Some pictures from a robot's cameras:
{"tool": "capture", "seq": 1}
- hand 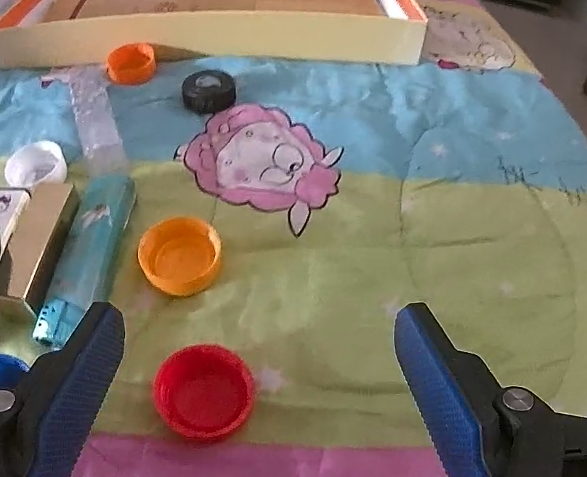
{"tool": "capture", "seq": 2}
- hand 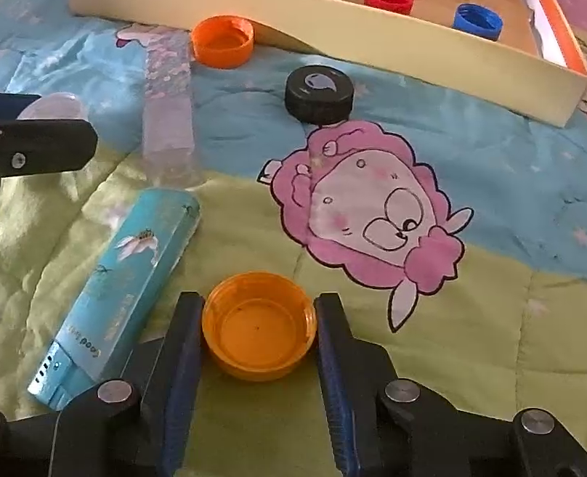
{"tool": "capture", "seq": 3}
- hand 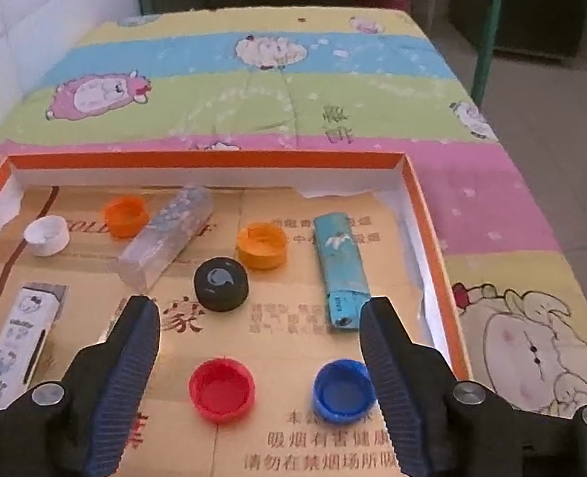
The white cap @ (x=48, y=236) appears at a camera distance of 25.8 centimetres.
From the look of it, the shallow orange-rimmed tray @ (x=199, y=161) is 29.9 centimetres from the camera.
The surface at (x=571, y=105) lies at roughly 151.6 centimetres from the camera.
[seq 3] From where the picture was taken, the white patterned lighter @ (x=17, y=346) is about 20.1 centimetres away.
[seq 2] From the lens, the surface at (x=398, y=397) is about 7.8 centimetres away.
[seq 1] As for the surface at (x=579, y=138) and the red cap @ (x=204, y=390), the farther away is the surface at (x=579, y=138).
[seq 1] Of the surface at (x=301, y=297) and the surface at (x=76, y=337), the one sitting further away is the surface at (x=301, y=297).
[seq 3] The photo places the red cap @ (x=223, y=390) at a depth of 20.4 centimetres.
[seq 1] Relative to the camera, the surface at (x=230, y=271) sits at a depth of 16.9 centimetres.
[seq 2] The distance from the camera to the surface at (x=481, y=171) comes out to 17.5 centimetres.
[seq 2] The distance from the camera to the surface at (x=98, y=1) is 21.6 centimetres.
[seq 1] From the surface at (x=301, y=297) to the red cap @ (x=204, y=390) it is 4.9 centimetres.
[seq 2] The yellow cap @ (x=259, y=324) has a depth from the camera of 12.2 centimetres.
